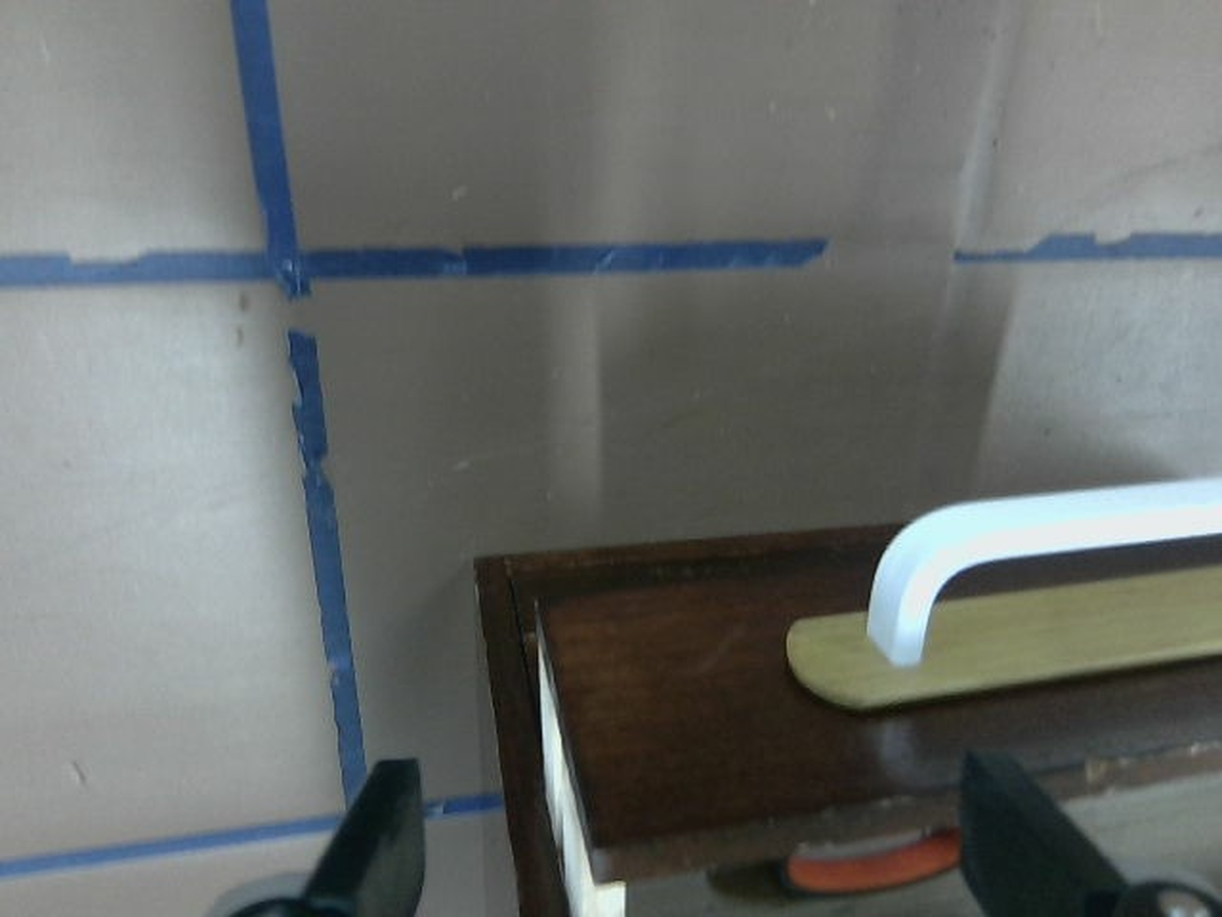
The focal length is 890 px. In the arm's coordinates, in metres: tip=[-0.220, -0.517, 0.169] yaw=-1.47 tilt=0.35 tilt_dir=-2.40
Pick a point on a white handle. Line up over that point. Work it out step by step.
White handle: pixel (982, 543)
Spot straight below the gripper: (545, 434)
Error right in the image ≈ 0.095 m
Error up in the image ≈ 0.006 m, ignoring height (the point only appears below the landing spot because of the viewpoint)
Image right, in the arm's axes = (cos(yaw), sin(yaw)) = (cos(-1.47), sin(-1.47)) = (0.101, -0.995)
Image up, in the arm's axes = (-sin(yaw), cos(yaw)) = (0.995, 0.101)
Move = error right × image right + error up × image up = 0.095 × (0.101, -0.995) + 0.006 × (0.995, 0.101) = (0.016, -0.094) m
Goal = tip + move = (-0.220, -0.517) + (0.016, -0.094) = (-0.204, -0.611) m
Distance to move = √(0.016² + (-0.094)²) = 0.095 m
Lined up to begin with (within 0.02 m)? 0.095 ≥ 0.02, so no
